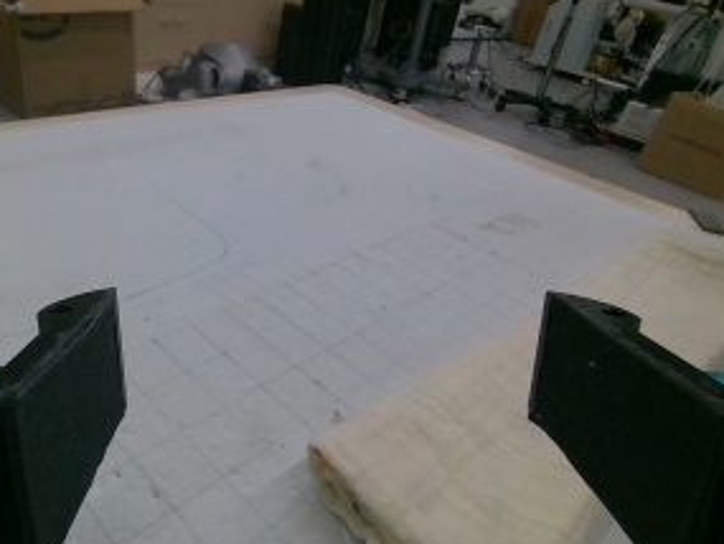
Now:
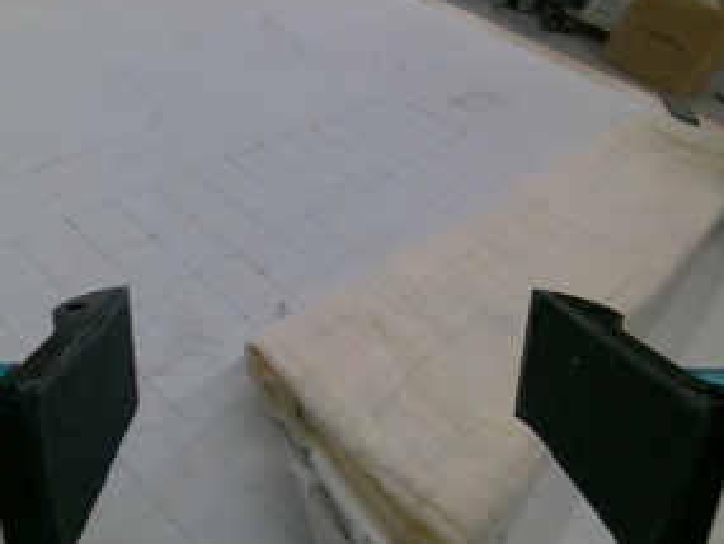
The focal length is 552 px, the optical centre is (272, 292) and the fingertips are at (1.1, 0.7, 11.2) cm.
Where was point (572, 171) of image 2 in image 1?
[597, 288]
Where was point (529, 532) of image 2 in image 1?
out of view
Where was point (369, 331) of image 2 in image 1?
[414, 435]
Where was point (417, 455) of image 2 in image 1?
out of view
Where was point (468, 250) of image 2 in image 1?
[501, 362]
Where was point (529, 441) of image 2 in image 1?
[561, 532]
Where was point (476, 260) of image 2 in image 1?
[508, 372]
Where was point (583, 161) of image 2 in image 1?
[606, 277]
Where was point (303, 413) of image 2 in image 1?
[359, 507]
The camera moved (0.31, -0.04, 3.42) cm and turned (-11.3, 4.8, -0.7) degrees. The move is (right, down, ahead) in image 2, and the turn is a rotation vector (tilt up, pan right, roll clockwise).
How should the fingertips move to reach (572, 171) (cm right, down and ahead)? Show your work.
Same point in image 1: (597, 288)
Lens distortion: small
Corrected for the turn = (597, 288) rotated by (11.3, -4.8, 0.7) degrees = (544, 184)
Shift in x = 544 - 572 = -28 px
Pixels from centre = 544 - 272 = 272 px
Depth = (focal length * move right - pixels from centre * move ahead) / shift = (552 * 0.31 - 272 * 3.42) / (-28) = (171.12 - 930.24) / (-28) = -759.12 / (-28) = 27.1 cm
Right of the camera: about 14.9 cm
Down from the camera: about -6.0 cm
Offset = (right, down, depth) - fingertips = (14.9, -6.0, 27.1) - (1.1, 0.7, 11.2) = (13.8, -6.7, 15.9) cm
Between the fingers? no
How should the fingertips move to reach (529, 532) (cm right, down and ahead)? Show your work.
Same point in image 1: out of view, so can't triangulate
Depth: about 14.4 cm
Right of the camera = (x - centre x) * depth / focal length = (529 - 272) * 14.4 / 552 = 6.7 cm
Down from the camera = (y - centre y) * depth / focal length = (532 - 292) * 14.4 / 552 = 6.3 cm
Offset = (right, down, depth) - fingertips = (6.7, 6.3, 14.4) - (1.1, 0.7, 11.2) = (5.6, 5.6, 3.2) cm
Between the fingers? no
